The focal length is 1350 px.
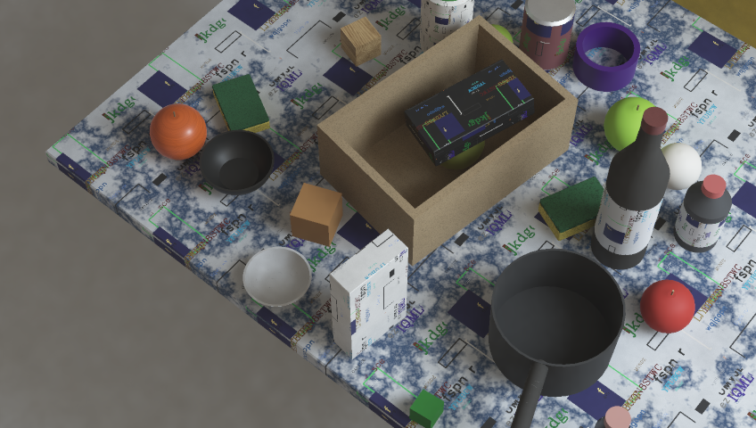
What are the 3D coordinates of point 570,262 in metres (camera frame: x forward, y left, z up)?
(1.771, -0.252, -0.064)

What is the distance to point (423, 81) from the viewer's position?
192.8 cm

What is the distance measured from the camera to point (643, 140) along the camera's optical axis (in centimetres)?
163.5

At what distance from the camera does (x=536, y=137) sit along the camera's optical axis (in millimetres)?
1841

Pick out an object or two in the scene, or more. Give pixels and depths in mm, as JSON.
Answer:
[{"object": "bottle", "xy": [632, 196], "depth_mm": 1694}, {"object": "block", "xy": [316, 214], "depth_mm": 1830}]

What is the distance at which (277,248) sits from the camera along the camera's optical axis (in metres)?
1.835

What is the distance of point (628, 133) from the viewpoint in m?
1.892

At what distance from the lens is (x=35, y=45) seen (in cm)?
302.6

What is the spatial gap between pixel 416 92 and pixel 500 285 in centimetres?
34.1

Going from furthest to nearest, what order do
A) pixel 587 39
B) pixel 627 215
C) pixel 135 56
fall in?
pixel 135 56 → pixel 587 39 → pixel 627 215

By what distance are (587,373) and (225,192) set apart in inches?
21.96

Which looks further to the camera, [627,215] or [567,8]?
[567,8]

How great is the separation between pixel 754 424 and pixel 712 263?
239 mm

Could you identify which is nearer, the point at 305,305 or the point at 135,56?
the point at 305,305

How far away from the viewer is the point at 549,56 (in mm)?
1999

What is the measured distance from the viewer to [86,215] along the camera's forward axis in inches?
109.67

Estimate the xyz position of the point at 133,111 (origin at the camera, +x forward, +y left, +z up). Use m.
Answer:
(1.992, 0.362, 0.152)

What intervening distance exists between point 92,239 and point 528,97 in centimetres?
122.6
